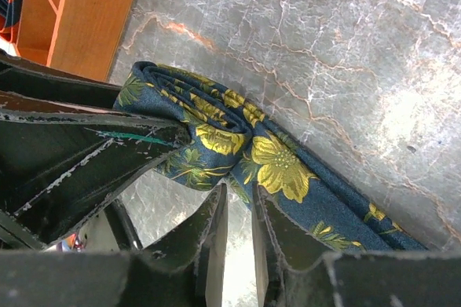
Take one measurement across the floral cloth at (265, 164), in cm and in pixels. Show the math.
Physical size: about 13.5 cm
Edge pixels: (118, 95), (400, 227)
Apparent size = sqrt((400 - 118)^2 + (227 - 95)^2) = 311 px
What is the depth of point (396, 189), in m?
0.136
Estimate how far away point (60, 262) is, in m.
0.034
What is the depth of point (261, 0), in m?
0.177
